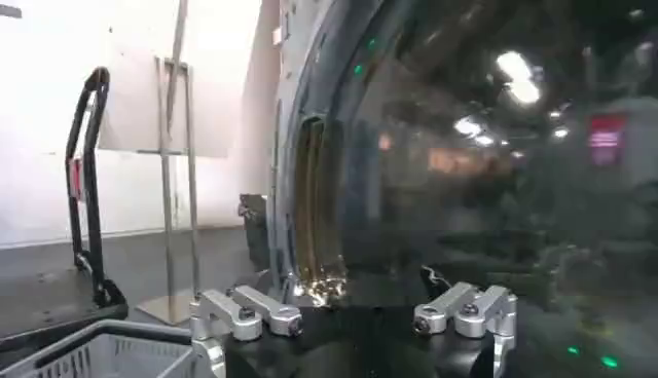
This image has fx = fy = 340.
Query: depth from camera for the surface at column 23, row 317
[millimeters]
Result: 932 mm
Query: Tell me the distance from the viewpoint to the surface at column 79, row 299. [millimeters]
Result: 1047 mm
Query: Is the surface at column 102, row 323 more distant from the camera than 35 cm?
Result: Yes
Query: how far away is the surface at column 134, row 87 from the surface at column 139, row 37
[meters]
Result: 0.183 m
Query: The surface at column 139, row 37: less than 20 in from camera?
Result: No
